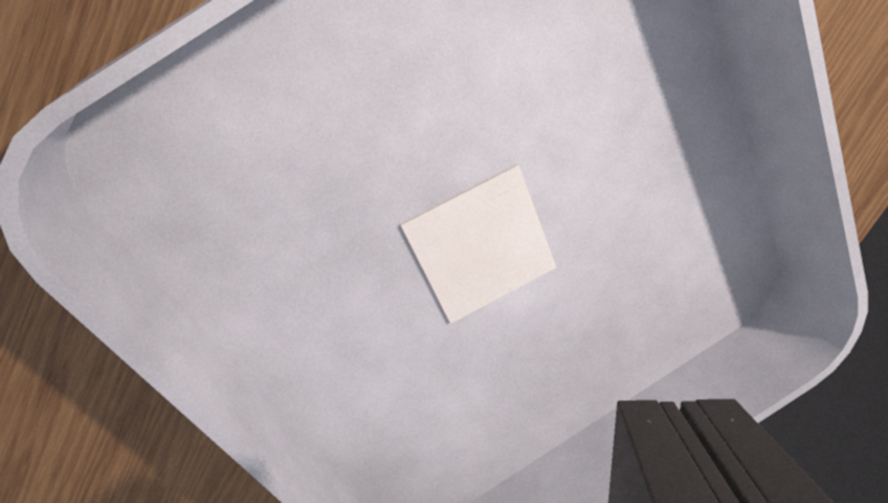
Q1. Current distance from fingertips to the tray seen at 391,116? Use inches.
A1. The tray seen at 391,116 is 5.9 inches away.

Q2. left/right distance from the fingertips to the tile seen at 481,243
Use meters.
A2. Looks like 0.021 meters to the left.

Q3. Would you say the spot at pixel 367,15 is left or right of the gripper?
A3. From what I can see, left.

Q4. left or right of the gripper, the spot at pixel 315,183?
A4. That's left.

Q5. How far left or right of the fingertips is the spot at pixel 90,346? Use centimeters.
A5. It's 16.2 centimeters to the left.

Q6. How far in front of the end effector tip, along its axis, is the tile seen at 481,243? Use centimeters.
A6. Approx. 14.7 centimeters.

